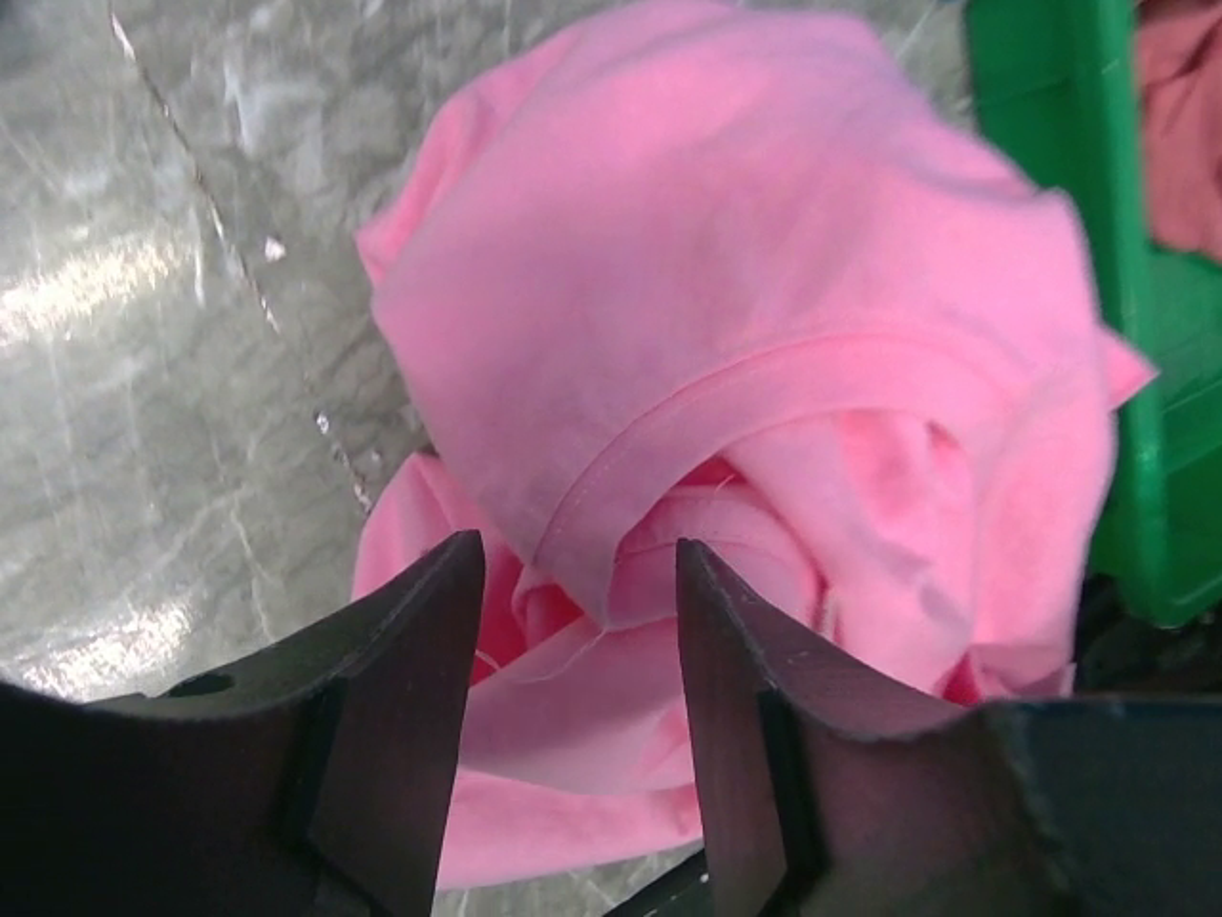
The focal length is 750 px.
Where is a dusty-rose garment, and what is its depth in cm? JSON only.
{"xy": [707, 291], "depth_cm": 16.5}
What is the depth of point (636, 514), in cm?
15.6
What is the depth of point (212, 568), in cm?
20.5
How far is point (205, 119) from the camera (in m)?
0.185
